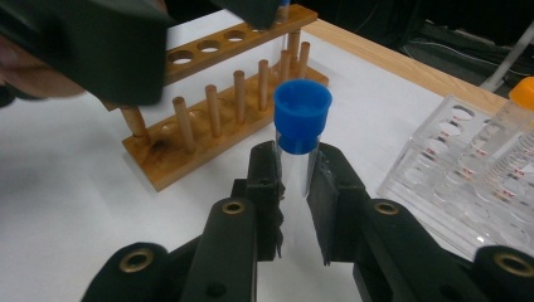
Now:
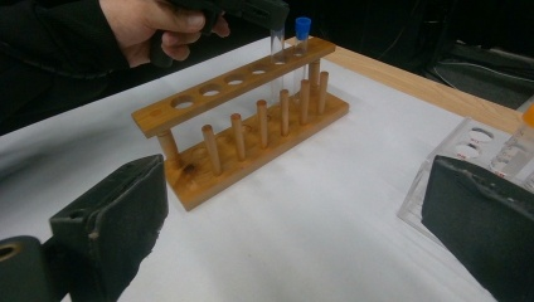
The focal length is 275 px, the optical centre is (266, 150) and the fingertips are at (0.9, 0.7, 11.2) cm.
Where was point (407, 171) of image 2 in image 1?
[387, 149]
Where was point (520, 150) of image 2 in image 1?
[500, 128]
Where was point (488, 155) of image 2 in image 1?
[468, 133]
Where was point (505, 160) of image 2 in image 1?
[486, 138]
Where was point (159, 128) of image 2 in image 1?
[122, 101]
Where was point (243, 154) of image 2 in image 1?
[218, 129]
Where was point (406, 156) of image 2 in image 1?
[384, 133]
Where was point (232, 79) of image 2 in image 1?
[206, 46]
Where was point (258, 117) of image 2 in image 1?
[235, 89]
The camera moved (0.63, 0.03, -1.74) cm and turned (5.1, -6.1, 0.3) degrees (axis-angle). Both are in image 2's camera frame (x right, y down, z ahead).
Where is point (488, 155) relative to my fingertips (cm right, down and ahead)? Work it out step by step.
In image 1: (468, 133)
Lens distortion: small
Corrected for the turn = (468, 133) rotated by (-5.1, 6.1, -0.3) degrees = (517, 156)
Parallax in x = 517 - 488 = 29 px
Pixels from centre = 517 - 266 = 251 px
Depth = (focal length * move right - pixels from centre * move ahead) / parallax = (275 * 0.63 - 251 * (-1.74)) / 29 = (173.25 - (-436.74)) / 29 = 609.99 / 29 = 21.0 cm
Right of the camera = (x - centre x) * depth / focal length = (488 - 266) * 21.0 / 275 = 17.0 cm
Down from the camera = (y - centre y) * depth / focal length = (155 - 150) * 21.0 / 275 = 0.4 cm
Offset = (right, down, depth) - fingertips = (17.0, 0.4, 21.0) - (0.9, 0.7, 11.2) = (16.1, -0.3, 9.8) cm
Would closing now pinch that exact spot? no
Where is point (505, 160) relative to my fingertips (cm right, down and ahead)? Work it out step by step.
In image 1: (486, 138)
Lens distortion: small
Corrected for the turn = (486, 138) rotated by (-5.1, 6.1, -0.3) degrees = (539, 161)
Parallax in x = 539 - 505 = 34 px
Pixels from centre = 539 - 266 = 273 px
Depth = (focal length * move right - pixels from centre * move ahead) / parallax = (275 * 0.63 - 273 * (-1.74)) / 34 = (173.25 - (-475.02)) / 34 = 648.27 / 34 = 19.1 cm
Right of the camera ≈ 16.8 cm
Down from the camera ≈ 0.7 cm
Offset = (right, down, depth) - fingertips = (16.8, 0.7, 19.1) - (0.9, 0.7, 11.2) = (15.9, 0.0, 7.9) cm
Would closing now pinch that exact spot? no
